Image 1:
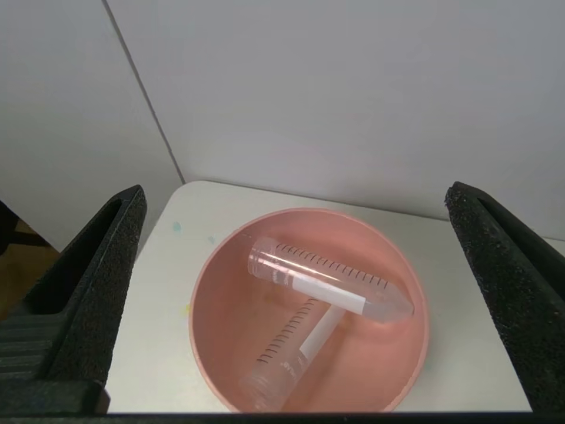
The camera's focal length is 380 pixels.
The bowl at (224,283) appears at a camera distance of 27.7 centimeters.
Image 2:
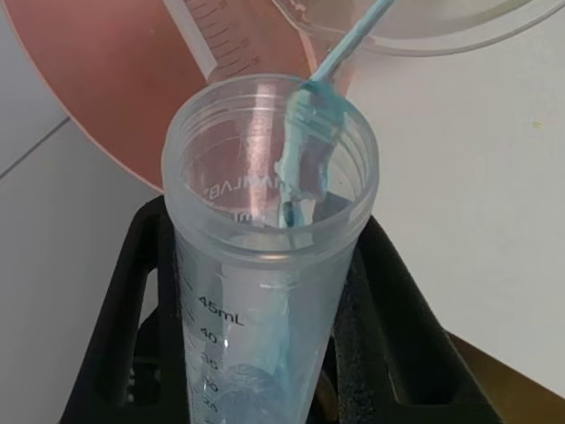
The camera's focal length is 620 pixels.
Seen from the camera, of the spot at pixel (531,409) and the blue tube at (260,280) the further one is the spot at pixel (531,409).
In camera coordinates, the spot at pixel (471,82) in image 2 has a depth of 25.2 centimeters.
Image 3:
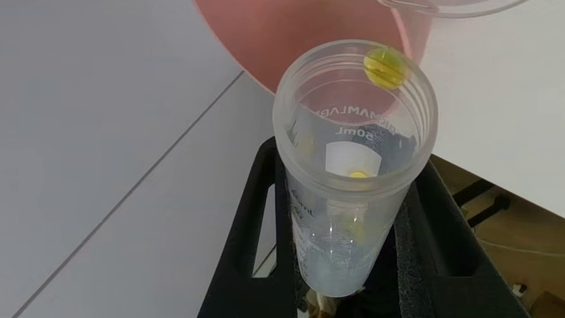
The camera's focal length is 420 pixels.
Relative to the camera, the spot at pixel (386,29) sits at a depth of 25.5 centimeters.
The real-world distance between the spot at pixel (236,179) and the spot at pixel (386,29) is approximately 32.8 centimeters.
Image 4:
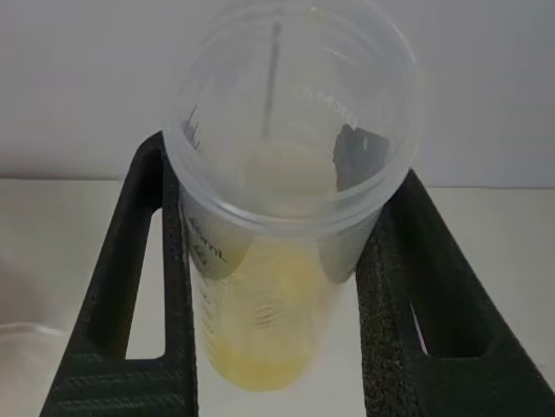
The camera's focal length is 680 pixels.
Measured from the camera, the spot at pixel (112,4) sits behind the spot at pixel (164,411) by 29.8 centimeters.
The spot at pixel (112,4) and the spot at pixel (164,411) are 33.8 centimeters apart.
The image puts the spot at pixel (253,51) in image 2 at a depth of 23.5 centimeters.
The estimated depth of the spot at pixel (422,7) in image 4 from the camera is 39.3 centimeters.
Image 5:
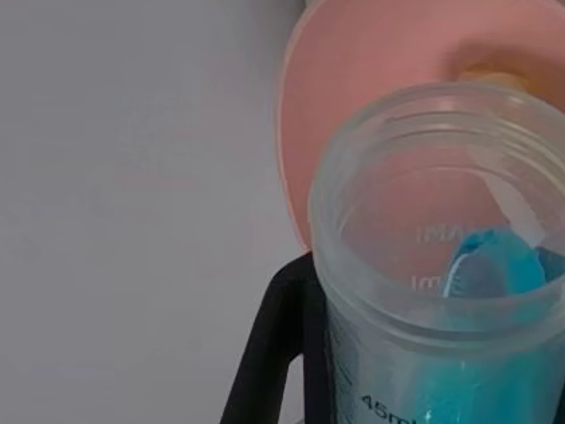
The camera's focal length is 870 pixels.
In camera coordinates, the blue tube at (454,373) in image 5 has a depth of 9.7 centimeters.
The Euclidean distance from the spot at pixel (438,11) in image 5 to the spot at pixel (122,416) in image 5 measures 20.5 centimeters.
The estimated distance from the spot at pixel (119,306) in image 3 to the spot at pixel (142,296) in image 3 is 3.3 centimeters.
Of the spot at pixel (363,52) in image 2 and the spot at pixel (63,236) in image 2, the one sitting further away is the spot at pixel (63,236) in image 2.
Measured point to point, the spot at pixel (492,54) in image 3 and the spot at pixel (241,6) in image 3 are 16.0 centimeters apart.
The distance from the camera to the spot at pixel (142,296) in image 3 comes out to 47.8 centimeters.
